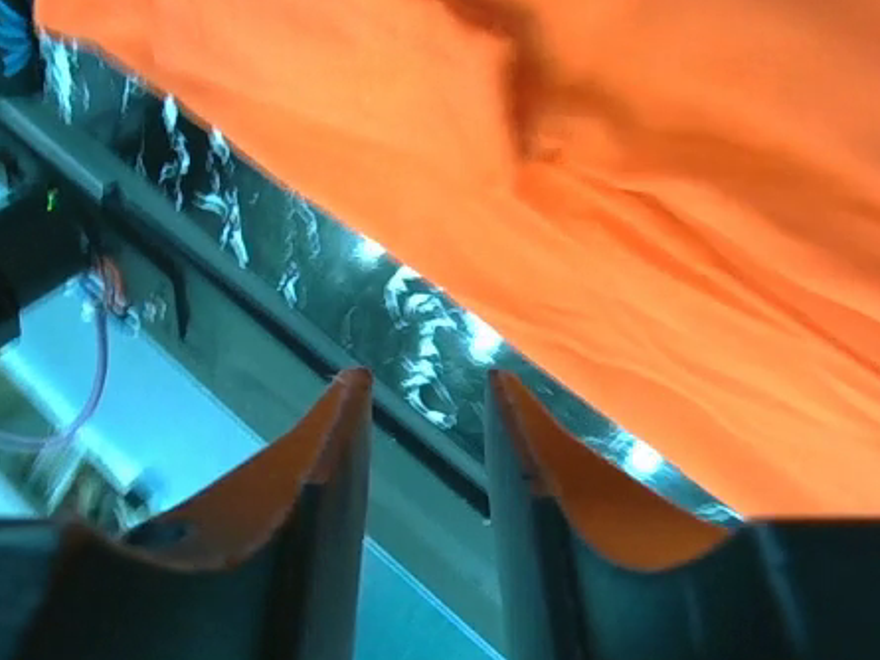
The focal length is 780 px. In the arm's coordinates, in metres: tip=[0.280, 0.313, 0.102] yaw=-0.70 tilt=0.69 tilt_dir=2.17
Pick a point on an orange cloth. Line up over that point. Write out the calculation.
Orange cloth: at (685, 78)
Spot straight below the gripper: (632, 192)
Offset right in the picture ≈ 0.008 m
Offset up in the picture ≈ 0.034 m
Picture right, in the arm's axes = (cos(yaw), sin(yaw)) = (cos(-0.70), sin(-0.70)) = (0.765, -0.644)
Picture up, in the arm's axes = (-sin(yaw), cos(yaw)) = (0.644, 0.765)
Move = offset right × picture right + offset up × picture up = 0.008 × (0.765, -0.644) + 0.034 × (0.644, 0.765) = (0.028, 0.021) m
New position = tip + move = (0.280, 0.313) + (0.028, 0.021) = (0.308, 0.334) m
Distance to move = √(0.028² + 0.021²) = 0.035 m
Lined up before moving (within 0.02 m)? 0.035 ≥ 0.02, so no
